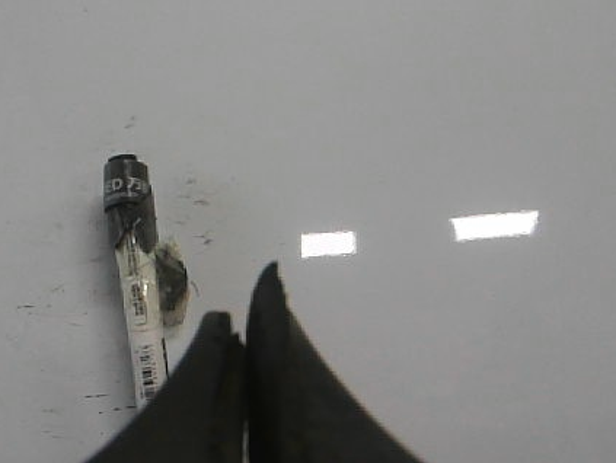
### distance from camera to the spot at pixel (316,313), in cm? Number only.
32.9

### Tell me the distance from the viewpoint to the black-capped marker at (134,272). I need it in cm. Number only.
29.8

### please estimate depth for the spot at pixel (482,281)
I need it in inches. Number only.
13.2

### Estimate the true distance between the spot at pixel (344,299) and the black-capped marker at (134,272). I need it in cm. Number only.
9.6

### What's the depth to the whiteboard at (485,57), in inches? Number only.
13.7

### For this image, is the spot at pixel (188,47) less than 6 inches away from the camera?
Nope

